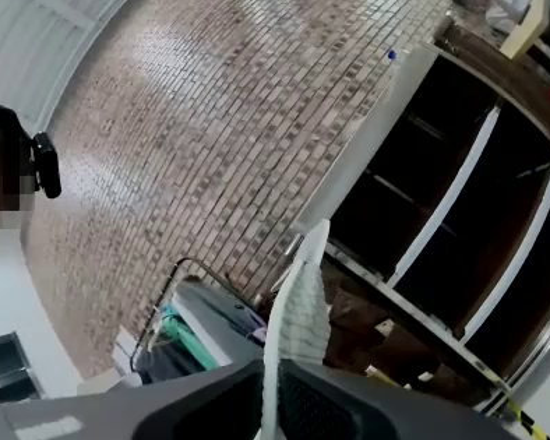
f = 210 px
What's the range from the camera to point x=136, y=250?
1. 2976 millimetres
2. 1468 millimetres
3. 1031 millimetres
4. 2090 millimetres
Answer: 2. 1468 millimetres
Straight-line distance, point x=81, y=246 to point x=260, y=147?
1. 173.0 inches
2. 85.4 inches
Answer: 2. 85.4 inches
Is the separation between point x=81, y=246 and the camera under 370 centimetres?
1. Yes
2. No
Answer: 1. Yes
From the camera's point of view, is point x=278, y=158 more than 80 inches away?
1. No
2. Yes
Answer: 1. No
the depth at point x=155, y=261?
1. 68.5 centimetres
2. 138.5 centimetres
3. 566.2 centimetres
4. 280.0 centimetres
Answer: 2. 138.5 centimetres
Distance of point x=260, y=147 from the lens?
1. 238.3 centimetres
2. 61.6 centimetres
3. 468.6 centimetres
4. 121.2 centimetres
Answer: 4. 121.2 centimetres
